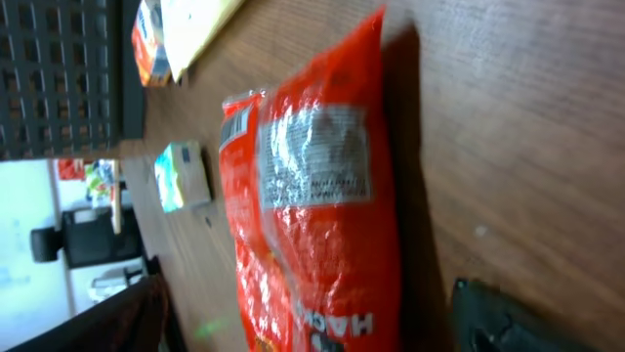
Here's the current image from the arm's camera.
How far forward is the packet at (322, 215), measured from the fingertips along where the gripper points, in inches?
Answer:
0.5
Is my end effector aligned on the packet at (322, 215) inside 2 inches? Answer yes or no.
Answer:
Yes
